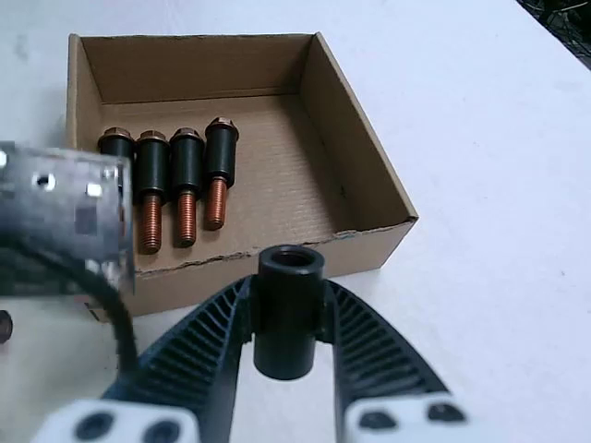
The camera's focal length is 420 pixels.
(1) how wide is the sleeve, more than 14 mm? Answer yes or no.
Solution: Yes.
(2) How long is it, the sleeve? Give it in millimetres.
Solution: 42 mm.
